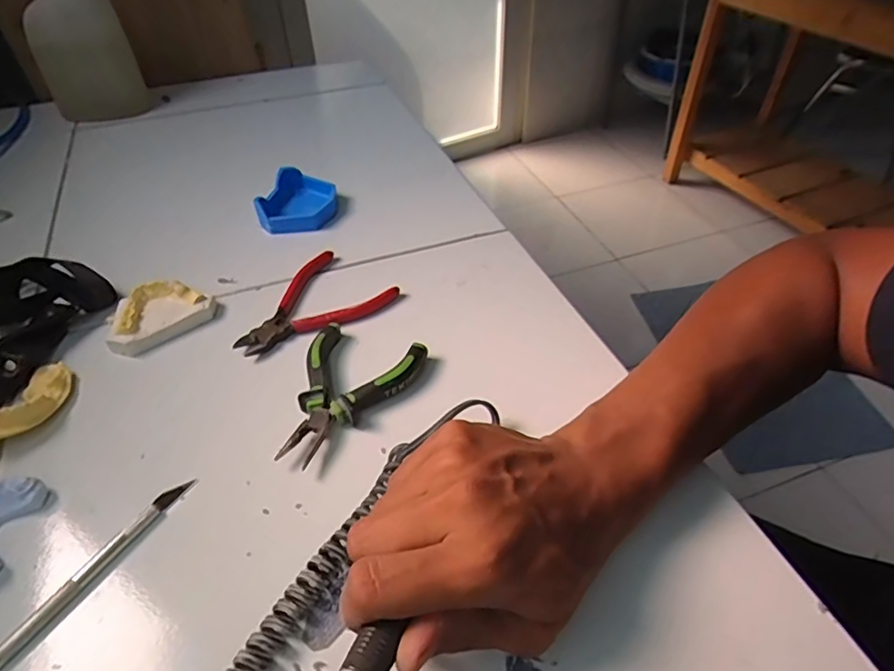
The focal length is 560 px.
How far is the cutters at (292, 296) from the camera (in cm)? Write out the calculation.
Opposite edges: (232, 346), (399, 289)
Real size parallel to the image plane: about 14.0 cm
Size in the image = sqrt((399 - 232)^2 + (346 - 289)^2) = 176 px
Distance from the camera = focal length * real size / size in the image = 560 * 14.0 / 176 = 44.5 cm
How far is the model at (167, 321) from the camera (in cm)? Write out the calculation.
Opposite edges: (108, 347), (213, 297)
Real size parallel to the image plane: about 8.9 cm
Size in the image = sqrt((213 - 108)^2 + (347 - 297)^2) = 116 px
Distance from the camera = focal length * real size / size in the image = 560 * 8.9 / 116 = 43.0 cm
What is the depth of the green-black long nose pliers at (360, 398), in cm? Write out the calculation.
Opposite edges: (342, 336), (302, 468)
Real size parallel to the image plane: about 9.1 cm
Size in the image = sqrt((342 - 302)^2 + (468 - 336)^2) = 138 px
Distance from the camera = focal length * real size / size in the image = 560 * 9.1 / 138 = 36.9 cm
